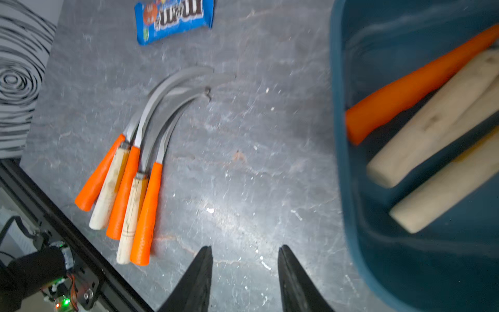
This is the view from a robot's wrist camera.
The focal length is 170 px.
To bring the outermost wooden-handled sickle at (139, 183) to the middle of the view, should the image content be dragged right or left?
[A] right [B] left
Answer:
A
A graduated filter darkens the photo progressively toward its top edge. Which of the outermost wooden-handled sickle or the blade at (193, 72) gets darkened more?
[A] the outermost wooden-handled sickle [B] the blade
Answer:
B
To guide a person at the camera from the outermost wooden handle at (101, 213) to the blade, do I say go right or left?
[A] left [B] right
Answer:
B
To drag a selection box from the center of the outermost wooden-handled sickle to the center of the blade in top-origin pixel coordinates, would the y displacement be negative or positive?
[A] positive [B] negative
Answer:
B
In a horizontally flipped copy of this image, which side of the outermost wooden handle would the blade be on, right or left?
[A] left [B] right
Answer:
A
Would pulling the outermost wooden-handled sickle to the right bring it closer to the centre of the photo?
[A] no [B] yes
Answer:
B
